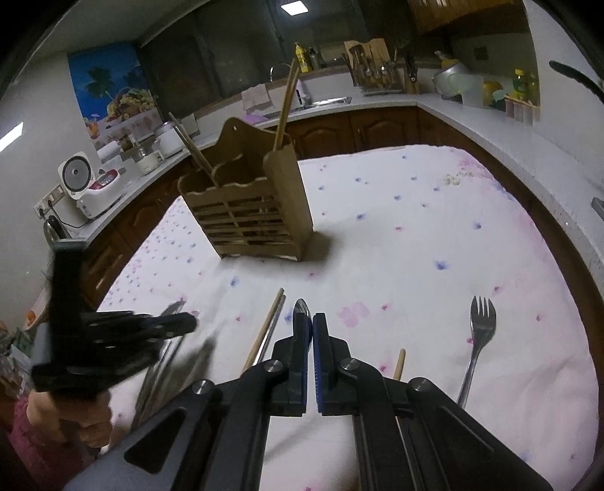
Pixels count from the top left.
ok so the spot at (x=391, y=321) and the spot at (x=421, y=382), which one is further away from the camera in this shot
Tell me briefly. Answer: The more distant is the spot at (x=391, y=321).
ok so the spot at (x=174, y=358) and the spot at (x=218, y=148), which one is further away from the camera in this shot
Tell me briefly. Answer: The more distant is the spot at (x=218, y=148).
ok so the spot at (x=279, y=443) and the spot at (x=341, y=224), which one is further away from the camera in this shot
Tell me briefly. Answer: The more distant is the spot at (x=341, y=224).
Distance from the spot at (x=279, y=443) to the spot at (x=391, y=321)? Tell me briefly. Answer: Best guess: 14.9 cm.
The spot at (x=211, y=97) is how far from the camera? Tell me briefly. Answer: 161.6 cm, roughly.
